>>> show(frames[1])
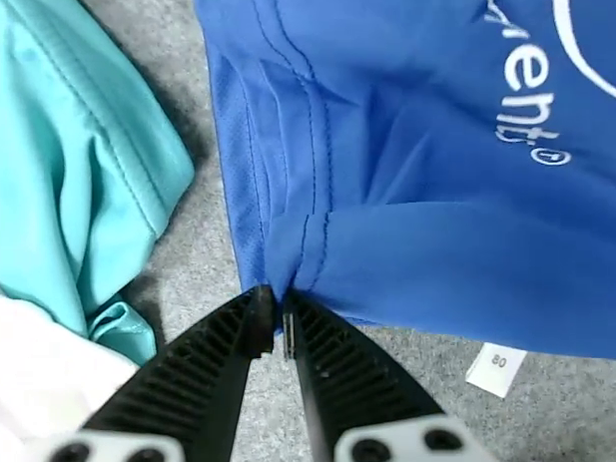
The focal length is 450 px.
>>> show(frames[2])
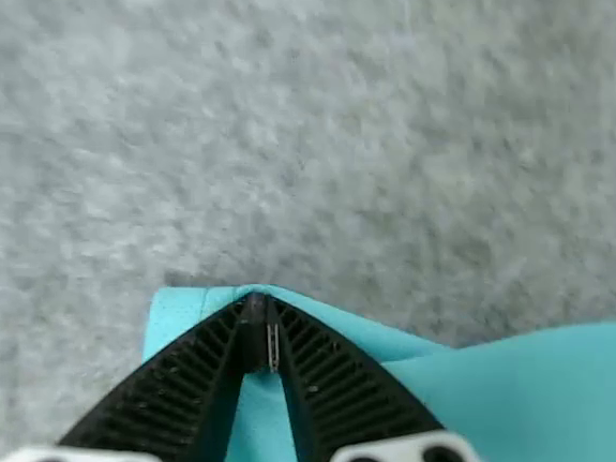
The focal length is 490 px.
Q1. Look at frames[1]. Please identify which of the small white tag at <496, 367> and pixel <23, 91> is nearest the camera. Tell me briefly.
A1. That would be pixel <23, 91>.

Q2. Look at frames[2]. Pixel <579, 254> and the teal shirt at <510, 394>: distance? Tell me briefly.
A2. Somewhere around 1.6 in.

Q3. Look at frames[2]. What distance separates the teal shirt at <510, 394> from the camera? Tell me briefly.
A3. The teal shirt at <510, 394> sits about 4.8 in away.

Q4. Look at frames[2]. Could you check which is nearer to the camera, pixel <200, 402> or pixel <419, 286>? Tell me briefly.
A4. Pixel <200, 402> is nearer the lens.

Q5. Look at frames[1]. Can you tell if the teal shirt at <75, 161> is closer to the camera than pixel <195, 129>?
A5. yep

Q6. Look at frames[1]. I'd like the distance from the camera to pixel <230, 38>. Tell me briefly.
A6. 5.6 in from the camera.

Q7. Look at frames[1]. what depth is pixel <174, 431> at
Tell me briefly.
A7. Depth: 3.1 in.

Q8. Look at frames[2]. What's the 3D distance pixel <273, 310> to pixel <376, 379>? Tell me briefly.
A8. Somewhere around 1.4 in.

